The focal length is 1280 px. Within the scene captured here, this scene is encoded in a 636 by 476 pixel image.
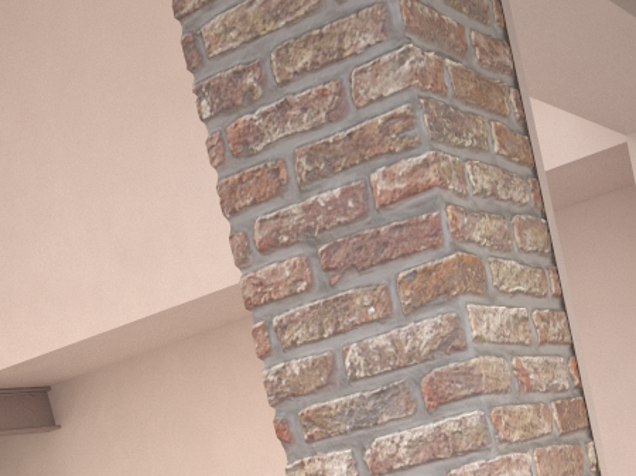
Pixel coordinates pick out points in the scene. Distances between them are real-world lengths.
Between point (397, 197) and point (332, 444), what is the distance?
402 millimetres

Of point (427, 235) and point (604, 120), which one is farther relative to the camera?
point (604, 120)

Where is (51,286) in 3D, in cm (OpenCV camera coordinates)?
(-110, 20, 561)

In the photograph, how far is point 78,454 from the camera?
6.42 meters

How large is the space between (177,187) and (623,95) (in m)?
2.03

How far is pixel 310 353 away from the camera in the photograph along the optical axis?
218 cm

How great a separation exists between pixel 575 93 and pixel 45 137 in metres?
2.63

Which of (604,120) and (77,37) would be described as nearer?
(604,120)

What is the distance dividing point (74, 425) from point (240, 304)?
140cm

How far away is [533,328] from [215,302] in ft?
10.7

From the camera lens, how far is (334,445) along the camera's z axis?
2147 mm

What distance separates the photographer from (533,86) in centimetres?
354

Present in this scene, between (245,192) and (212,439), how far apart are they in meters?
3.88

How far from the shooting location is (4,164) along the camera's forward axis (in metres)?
5.75

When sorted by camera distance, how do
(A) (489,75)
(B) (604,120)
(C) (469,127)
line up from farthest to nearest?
(B) (604,120) → (A) (489,75) → (C) (469,127)

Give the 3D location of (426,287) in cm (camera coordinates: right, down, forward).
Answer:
(17, 7, 207)

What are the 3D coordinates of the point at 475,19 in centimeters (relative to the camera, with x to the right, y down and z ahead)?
(27, -35, 239)

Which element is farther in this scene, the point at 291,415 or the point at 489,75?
the point at 489,75

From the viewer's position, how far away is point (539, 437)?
7.03 ft

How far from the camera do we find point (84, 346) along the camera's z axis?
18.6ft

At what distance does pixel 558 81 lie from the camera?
354 cm

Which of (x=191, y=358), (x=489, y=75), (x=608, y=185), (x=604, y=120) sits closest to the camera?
(x=489, y=75)

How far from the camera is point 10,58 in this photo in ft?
18.8
